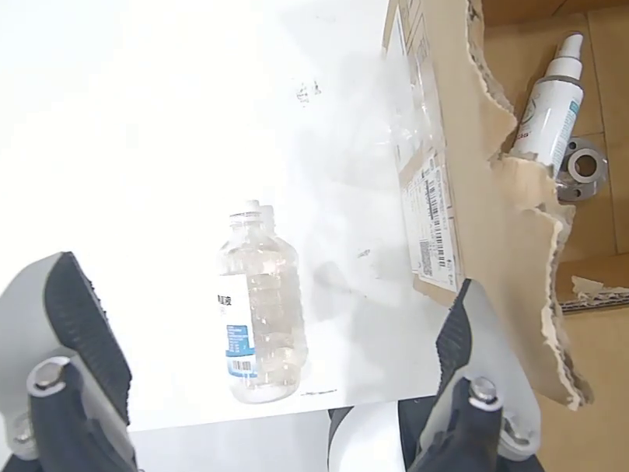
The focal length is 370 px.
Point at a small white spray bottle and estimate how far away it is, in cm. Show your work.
Position in the image: (555, 99)
Edge pixels: (531, 92), (579, 108)
Span in the image = sqrt((579 - 531)^2 + (108 - 92)^2) = 51 px
Real span: about 3.8 cm
Distance from the camera = focal length * real span / span in the image = 370 * 3.8 / 51 = 27.6 cm
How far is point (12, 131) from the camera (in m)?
0.422
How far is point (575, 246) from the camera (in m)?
0.323
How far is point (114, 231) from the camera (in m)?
0.407
